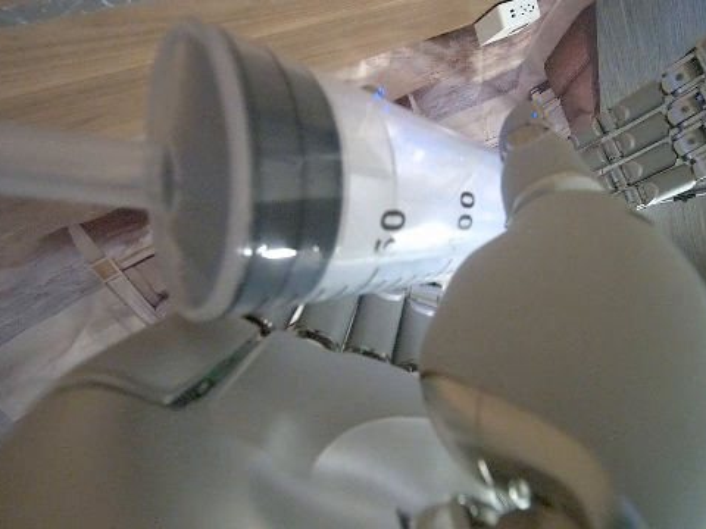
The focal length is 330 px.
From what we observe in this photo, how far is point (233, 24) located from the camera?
1.126 ft

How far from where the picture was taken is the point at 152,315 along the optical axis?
1.553ft

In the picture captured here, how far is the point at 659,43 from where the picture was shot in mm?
1285

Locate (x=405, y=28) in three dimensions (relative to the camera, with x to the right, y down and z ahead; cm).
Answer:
(9.1, -36.4, 55.6)

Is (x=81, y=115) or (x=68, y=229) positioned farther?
(x=68, y=229)

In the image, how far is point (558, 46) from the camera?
0.79 meters

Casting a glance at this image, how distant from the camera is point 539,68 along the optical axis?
79.2 cm

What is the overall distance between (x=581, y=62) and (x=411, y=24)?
55.8 centimetres

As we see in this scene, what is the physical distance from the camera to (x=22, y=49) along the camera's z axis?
0.27 m

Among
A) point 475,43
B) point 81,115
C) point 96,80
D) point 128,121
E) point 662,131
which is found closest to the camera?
point 662,131

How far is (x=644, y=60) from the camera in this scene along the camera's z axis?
1.34 metres

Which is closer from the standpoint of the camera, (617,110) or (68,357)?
(617,110)

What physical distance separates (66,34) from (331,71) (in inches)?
15.47

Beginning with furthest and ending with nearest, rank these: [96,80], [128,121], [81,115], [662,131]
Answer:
[128,121] → [81,115] → [96,80] → [662,131]

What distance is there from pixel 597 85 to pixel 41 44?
1.07m

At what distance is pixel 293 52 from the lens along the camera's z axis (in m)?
0.46

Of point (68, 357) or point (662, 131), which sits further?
point (68, 357)

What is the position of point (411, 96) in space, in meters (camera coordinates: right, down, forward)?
(0.125, -0.321, 0.681)

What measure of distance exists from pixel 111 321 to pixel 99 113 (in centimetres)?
24.0

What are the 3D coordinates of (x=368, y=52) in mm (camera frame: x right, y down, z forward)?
(32, -342, 587)

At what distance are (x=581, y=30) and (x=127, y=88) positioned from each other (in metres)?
0.98

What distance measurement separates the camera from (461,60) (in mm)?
701

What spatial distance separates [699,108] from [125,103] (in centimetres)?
52.2
